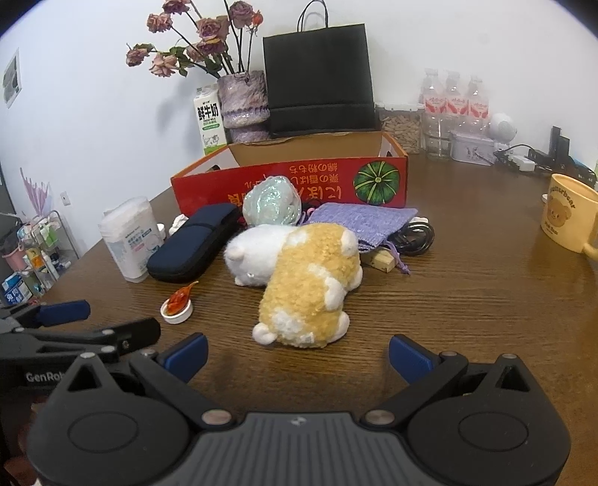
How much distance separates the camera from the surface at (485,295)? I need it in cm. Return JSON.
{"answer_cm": 20.8}

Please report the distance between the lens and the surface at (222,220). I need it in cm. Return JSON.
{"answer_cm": 32.1}

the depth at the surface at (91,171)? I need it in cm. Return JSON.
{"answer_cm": 99.5}

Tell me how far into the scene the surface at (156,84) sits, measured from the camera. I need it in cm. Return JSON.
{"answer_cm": 70.5}

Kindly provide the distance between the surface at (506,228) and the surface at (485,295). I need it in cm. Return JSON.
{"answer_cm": 15.6}

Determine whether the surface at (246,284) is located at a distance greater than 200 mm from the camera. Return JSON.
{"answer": true}

